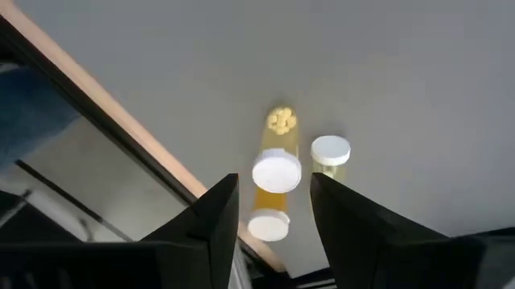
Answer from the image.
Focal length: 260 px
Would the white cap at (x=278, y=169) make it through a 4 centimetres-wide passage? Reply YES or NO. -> YES
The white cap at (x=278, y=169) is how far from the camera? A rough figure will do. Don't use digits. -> fourteen centimetres
